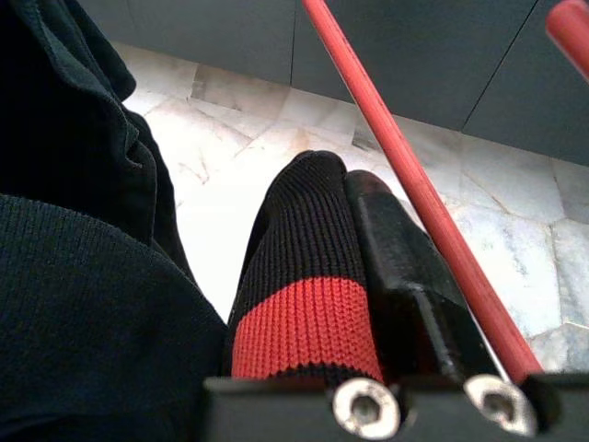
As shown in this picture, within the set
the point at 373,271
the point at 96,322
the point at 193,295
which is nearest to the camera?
the point at 373,271

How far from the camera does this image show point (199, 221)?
0.880m

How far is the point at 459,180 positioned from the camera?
97.5 cm

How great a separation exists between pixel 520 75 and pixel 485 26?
0.342 ft

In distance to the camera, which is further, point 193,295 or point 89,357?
point 193,295

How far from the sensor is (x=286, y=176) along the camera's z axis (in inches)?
3.07

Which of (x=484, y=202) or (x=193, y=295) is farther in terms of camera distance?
(x=484, y=202)

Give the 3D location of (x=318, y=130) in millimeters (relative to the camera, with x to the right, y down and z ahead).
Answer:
(72, -254, 1086)

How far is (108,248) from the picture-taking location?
0.268 ft

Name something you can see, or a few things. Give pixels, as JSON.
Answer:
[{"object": "red band", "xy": [303, 340]}]

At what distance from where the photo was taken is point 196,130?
1078 mm

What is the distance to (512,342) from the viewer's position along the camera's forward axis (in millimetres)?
60

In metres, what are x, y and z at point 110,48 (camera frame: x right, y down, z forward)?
(-0.080, -0.074, 0.161)

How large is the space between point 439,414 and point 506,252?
945mm

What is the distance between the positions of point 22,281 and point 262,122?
107.9 cm

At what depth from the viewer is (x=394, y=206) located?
6.8cm

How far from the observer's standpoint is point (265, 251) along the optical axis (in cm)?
6.1

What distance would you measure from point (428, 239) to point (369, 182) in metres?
0.017
